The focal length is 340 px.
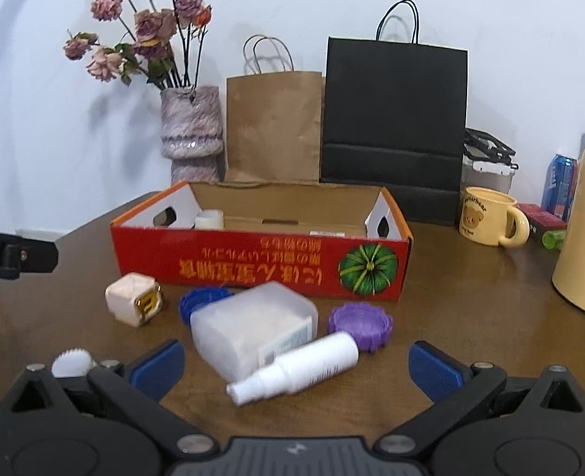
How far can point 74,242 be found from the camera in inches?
19.70

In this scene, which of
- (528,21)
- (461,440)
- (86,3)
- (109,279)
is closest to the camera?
(461,440)

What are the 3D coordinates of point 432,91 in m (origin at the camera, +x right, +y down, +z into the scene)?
(0.241, -0.258, 0.526)

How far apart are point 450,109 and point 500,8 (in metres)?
0.316

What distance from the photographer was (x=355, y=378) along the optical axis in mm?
246

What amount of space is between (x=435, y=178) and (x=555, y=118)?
0.363 metres

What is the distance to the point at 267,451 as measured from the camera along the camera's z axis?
0.051 meters

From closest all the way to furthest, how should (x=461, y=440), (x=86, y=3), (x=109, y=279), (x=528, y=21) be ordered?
(x=461, y=440) < (x=109, y=279) < (x=528, y=21) < (x=86, y=3)

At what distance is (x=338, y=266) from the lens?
13.36 inches

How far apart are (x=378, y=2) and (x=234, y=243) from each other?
1.950 ft

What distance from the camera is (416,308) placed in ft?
1.113

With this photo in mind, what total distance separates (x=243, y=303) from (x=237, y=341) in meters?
0.043

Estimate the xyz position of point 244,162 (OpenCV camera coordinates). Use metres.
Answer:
(-0.100, -0.159, 0.705)

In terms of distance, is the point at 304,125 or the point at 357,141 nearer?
the point at 357,141

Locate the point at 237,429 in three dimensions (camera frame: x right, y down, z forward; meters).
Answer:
(-0.037, 0.125, 0.199)

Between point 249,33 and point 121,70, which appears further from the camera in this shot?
point 249,33

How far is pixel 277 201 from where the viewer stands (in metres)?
0.561

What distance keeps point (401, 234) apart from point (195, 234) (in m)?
0.214

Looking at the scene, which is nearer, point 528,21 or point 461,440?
point 461,440

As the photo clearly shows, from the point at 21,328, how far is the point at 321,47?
70.5cm

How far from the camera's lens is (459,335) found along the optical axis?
0.960ft

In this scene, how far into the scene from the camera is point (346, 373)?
0.251 m

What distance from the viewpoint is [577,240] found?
324 millimetres
